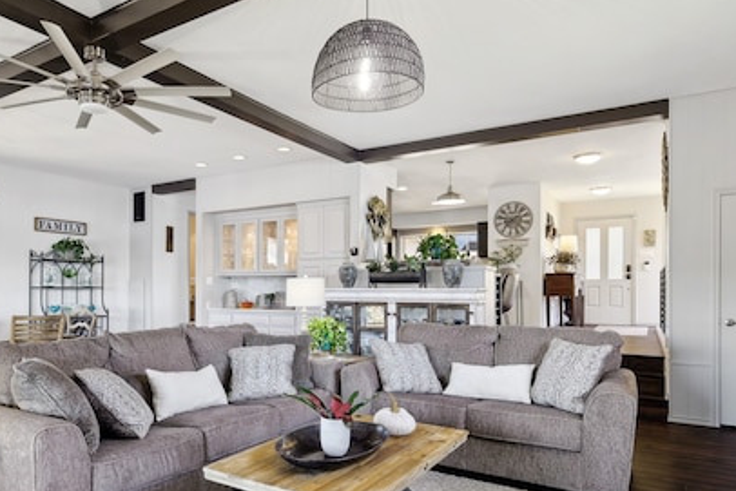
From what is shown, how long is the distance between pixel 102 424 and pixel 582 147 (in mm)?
6192

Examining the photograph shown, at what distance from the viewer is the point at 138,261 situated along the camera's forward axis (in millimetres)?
8223

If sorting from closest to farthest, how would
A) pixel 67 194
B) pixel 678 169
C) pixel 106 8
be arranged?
pixel 106 8
pixel 678 169
pixel 67 194

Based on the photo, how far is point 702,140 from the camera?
202 inches

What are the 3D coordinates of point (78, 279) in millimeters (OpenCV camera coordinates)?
(-4325, 516, 7460)

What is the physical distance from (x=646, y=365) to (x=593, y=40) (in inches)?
133

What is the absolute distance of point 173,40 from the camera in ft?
11.7

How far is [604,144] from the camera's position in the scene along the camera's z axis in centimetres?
675

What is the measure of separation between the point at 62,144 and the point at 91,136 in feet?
1.67

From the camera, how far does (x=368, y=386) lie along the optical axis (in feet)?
12.2

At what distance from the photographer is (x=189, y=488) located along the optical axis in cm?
247

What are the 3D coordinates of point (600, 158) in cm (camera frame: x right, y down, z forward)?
(288, -106, 737)

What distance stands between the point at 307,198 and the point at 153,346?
4.14m

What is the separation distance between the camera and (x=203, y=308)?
7.61 meters

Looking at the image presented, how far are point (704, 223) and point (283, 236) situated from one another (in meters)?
4.60

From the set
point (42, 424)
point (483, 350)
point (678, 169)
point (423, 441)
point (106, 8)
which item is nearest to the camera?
point (42, 424)

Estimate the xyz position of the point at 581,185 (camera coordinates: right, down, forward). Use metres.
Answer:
(3.33, -0.91, 9.25)

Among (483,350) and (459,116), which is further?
(459,116)

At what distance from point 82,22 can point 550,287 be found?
7.57m

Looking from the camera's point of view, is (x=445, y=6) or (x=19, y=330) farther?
(x=19, y=330)

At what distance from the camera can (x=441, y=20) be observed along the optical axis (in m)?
3.55

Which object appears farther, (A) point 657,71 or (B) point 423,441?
(A) point 657,71

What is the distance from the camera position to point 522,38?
12.7 feet
